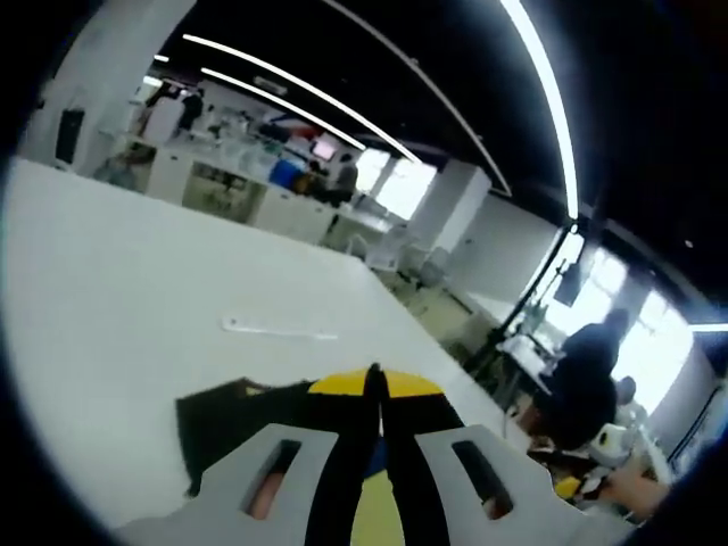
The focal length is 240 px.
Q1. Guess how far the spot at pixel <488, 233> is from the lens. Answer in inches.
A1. approx. 188.7 in

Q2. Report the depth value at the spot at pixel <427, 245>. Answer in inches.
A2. approx. 173.6 in

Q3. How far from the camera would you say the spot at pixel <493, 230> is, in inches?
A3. approx. 186.3 in

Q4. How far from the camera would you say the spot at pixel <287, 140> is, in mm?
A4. approx. 5239 mm

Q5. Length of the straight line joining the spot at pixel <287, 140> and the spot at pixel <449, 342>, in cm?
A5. approx. 574.2 cm

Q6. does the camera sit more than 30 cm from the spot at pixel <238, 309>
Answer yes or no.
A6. yes

